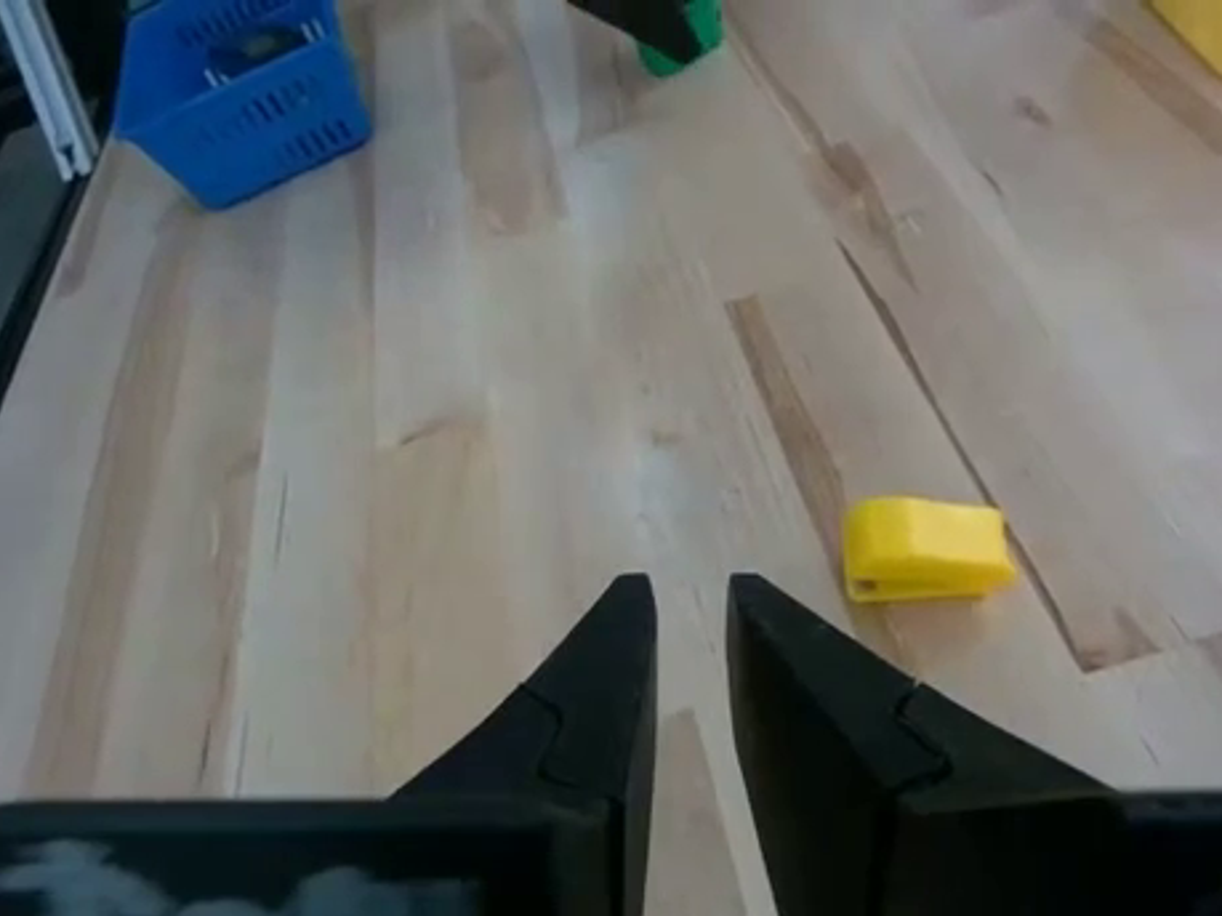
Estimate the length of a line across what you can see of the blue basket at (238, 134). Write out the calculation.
Real size ≈ 12.3 cm
Opposite edges: (118, 103), (360, 103)
Size in the image = 360 − 118 = 242 px
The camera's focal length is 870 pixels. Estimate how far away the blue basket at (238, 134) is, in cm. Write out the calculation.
Distance = focal length × real size / size in the image = 870 × 12.3 / 242 = 44.2 cm
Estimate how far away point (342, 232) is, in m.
0.393
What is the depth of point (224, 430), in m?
0.332
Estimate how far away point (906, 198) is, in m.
0.302
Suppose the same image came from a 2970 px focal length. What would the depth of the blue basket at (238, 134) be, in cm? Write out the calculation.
Distance = focal length × real size / size in the image = 2970 × 12.3 / 242 = 151.0 cm
